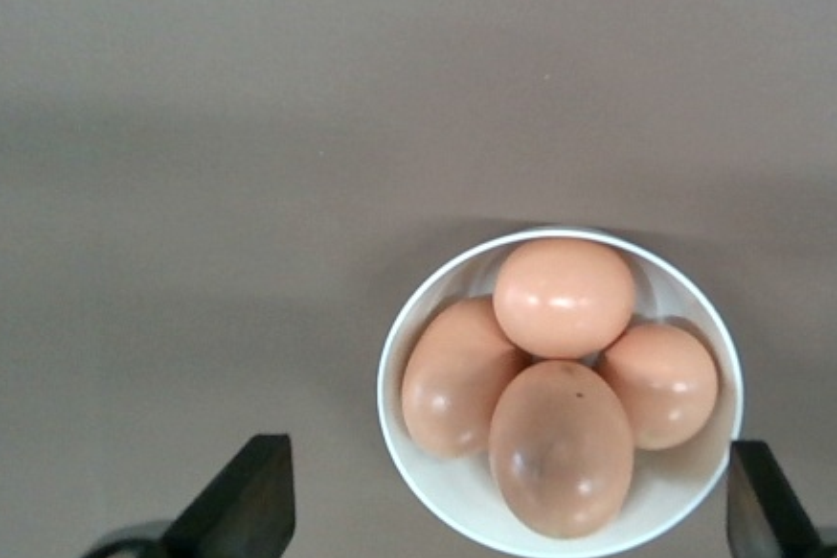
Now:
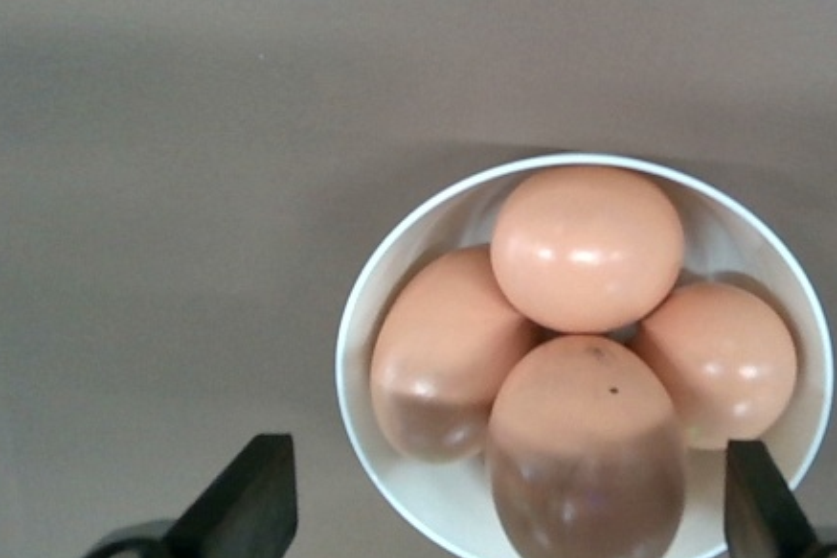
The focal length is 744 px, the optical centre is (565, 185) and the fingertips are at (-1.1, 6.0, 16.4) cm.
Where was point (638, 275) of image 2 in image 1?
[600, 316]
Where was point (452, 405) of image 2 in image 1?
[463, 414]
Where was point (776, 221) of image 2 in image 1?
[705, 279]
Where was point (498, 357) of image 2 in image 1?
[497, 377]
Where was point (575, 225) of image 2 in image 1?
[554, 280]
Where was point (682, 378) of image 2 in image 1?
[632, 393]
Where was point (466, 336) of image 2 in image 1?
[474, 362]
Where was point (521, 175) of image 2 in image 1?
[515, 244]
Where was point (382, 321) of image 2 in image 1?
[411, 351]
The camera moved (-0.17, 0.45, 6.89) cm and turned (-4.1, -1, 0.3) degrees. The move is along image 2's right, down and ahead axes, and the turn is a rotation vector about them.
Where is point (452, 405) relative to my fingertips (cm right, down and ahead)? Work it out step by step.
In image 1: (463, 414)
Lens distortion: small
With the camera's turn undone = (463, 414) rotated by (4.1, 1, -0.3) degrees = (479, 357)
Disparity in y = 357 - 405 = -48 px
Pixels from centre = 357 - 185 = 172 px
Depth = (focal length * move down - pixels from centre * move ahead) / disparity = (744 * 0.45 - 172 * 6.89) / (-48) = (334.8 - 1185.08) / (-48) = -850.28 / (-48) = 17.7 cm
Right of the camera = (x - centre x) * depth / focal length = (452 - 565) * 17.7 / 744 = -2.7 cm
Down from the camera = (y - centre y) * depth / focal length = (405 - 185) * 17.7 / 744 = 5.2 cm
Offset = (right, down, depth) - fingertips = (-2.7, 5.2, 17.7) - (-1.1, 6.0, 16.4) = (-1.6, -0.8, 1.3) cm
Is that point where the fingertips would close? no
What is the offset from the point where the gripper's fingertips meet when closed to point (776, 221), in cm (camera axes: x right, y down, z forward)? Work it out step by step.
In image 1: (705, 279)
Lens distortion: small
With the camera's turn undone = (705, 279) rotated by (4.1, 1, -0.3) degrees = (718, 225)
Disparity in x = 718 - 776 = -58 px
Pixels from centre = 718 - 565 = 153 px
Depth = (focal length * move right - pixels from centre * move ahead) / disparity = (744 * (-0.17) - 153 * 6.89) / (-58) = (-126.48 - 1054.17) / (-58) = -1180.65 / (-58) = 20.4 cm
Right of the camera = (x - centre x) * depth / focal length = (776 - 565) * 20.4 / 744 = 5.8 cm
Down from the camera = (y - centre y) * depth / focal length = (221 - 185) * 20.4 / 744 = 1.0 cm
Offset = (right, down, depth) - fingertips = (5.8, 1.0, 20.4) - (-1.1, 6.0, 16.4) = (6.9, -5.0, 4.0) cm
Is that point where the fingertips would close? no
